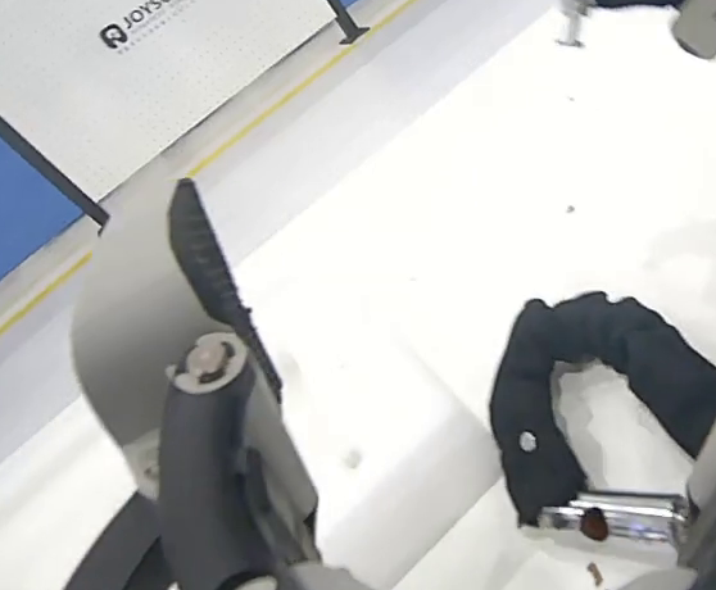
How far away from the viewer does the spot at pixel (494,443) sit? About 9.6 inches
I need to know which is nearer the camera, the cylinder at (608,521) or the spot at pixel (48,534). The cylinder at (608,521)
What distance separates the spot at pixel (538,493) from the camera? About 8.5 inches
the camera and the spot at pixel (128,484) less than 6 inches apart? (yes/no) No
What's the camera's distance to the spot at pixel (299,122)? About 100.7 inches
